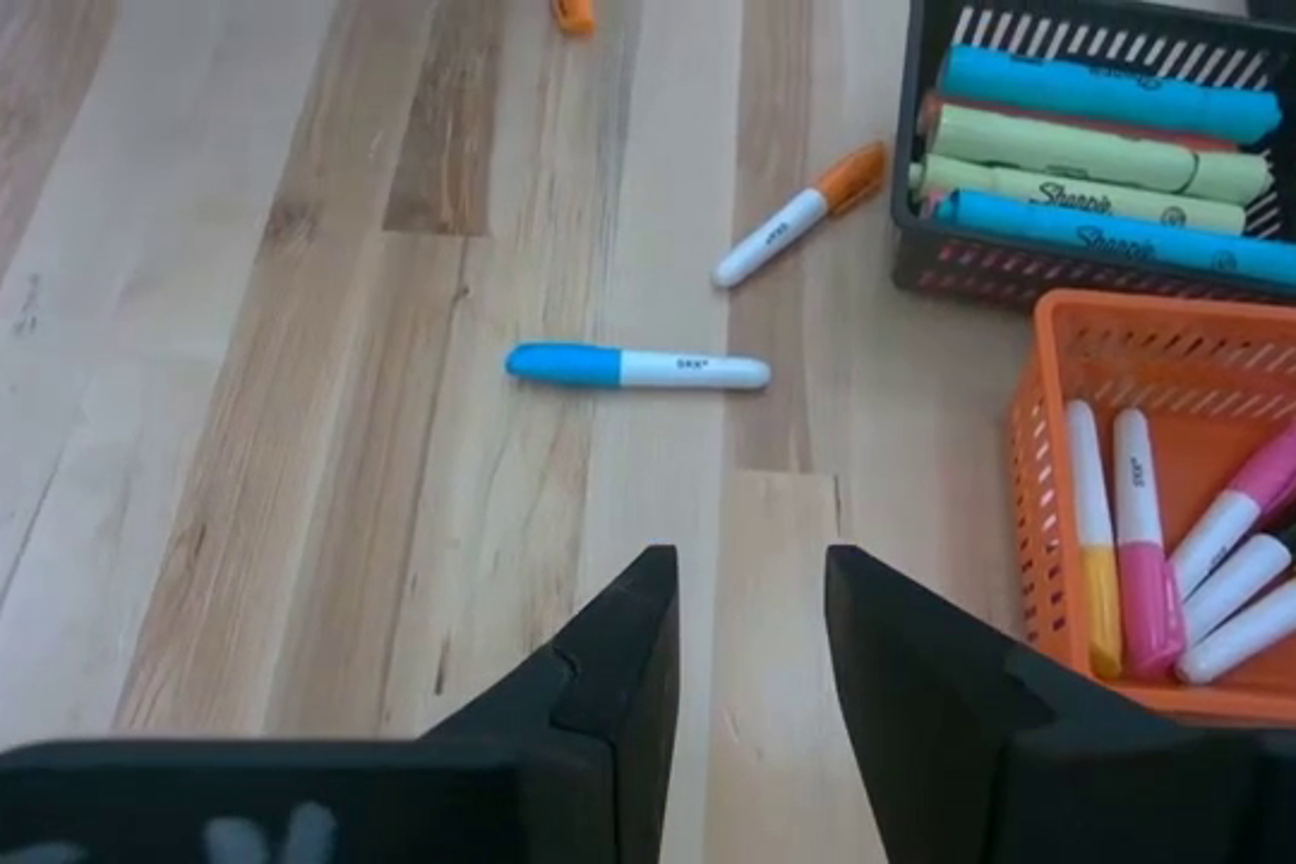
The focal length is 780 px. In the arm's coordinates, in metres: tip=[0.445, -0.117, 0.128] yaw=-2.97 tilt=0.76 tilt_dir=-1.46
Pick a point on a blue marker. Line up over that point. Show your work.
Blue marker: pixel (634, 363)
Going straight down, the gripper lands at: (686, 672)
Gap right in the image ≈ -0.018 m
Gap up in the image ≈ 0.097 m
Image right, in the arm's axes = (cos(yaw), sin(yaw)) = (cos(-2.97), sin(-2.97)) = (-0.985, -0.171)
Image up, in the arm's axes = (-sin(yaw), cos(yaw)) = (0.171, -0.985)
Move = gap right × image right + gap up × image up = -0.018 × (-0.985, -0.171) + 0.097 × (0.171, -0.985) = (0.034, -0.092) m
Target = tip + move = (0.445, -0.117) + (0.034, -0.092) = (0.479, -0.209) m
Length of the move = √(0.034² + (-0.092)²) = 0.098 m
Already lined up (within 0.02 m)? 0.098 ≥ 0.02, so no
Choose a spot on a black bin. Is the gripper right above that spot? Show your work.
Black bin: pixel (1143, 145)
Going straight down, the gripper lands at: (686, 672)
Gap right in the image ≈ 0.162 m
Gap up in the image ≈ 0.180 m
Image right, in the arm's axes = (cos(yaw), sin(yaw)) = (cos(-2.97), sin(-2.97)) = (-0.985, -0.171)
Image up, in the arm's axes = (-sin(yaw), cos(yaw)) = (0.171, -0.985)
Move = gap right × image right + gap up × image up = 0.162 × (-0.985, -0.171) + 0.180 × (0.171, -0.985) = (-0.129, -0.205) m
Target = tip + move = (0.445, -0.117) + (-0.129, -0.205) = (0.316, -0.322) m
Length of the move = √((-0.129)² + (-0.205)²) = 0.242 m
Lined up (within 0.02 m)? 0.242 ≥ 0.02, so no
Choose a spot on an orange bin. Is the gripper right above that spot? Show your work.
Orange bin: pixel (1203, 440)
Going straight down, the gripper lands at: (686, 672)
Gap right in the image ≈ 0.176 m
Gap up in the image ≈ 0.077 m
Image right, in the arm's axes = (cos(yaw), sin(yaw)) = (cos(-2.97), sin(-2.97)) = (-0.985, -0.171)
Image up, in the arm's axes = (-sin(yaw), cos(yaw)) = (0.171, -0.985)
Move = gap right × image right + gap up × image up = 0.176 × (-0.985, -0.171) + 0.077 × (0.171, -0.985) = (-0.160, -0.106) m
Target = tip + move = (0.445, -0.117) + (-0.160, -0.106) = (0.285, -0.223) m
Length of the move = √((-0.160)² + (-0.106)²) = 0.192 m
Lined up (within 0.02 m)? 0.192 ≥ 0.02, so no
